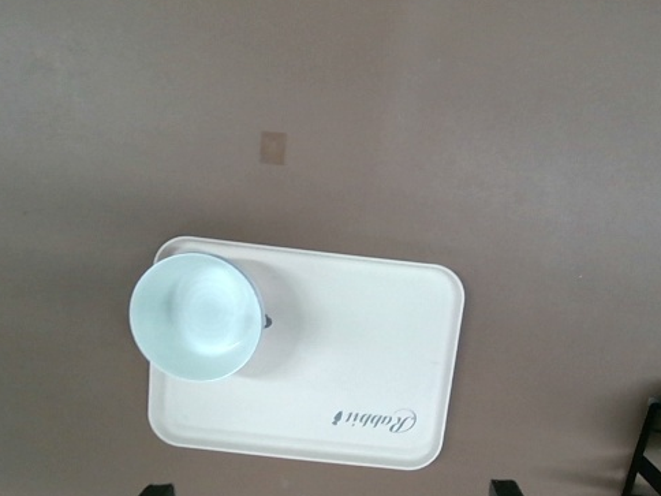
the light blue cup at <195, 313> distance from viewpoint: 52 cm
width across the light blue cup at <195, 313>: 12 cm
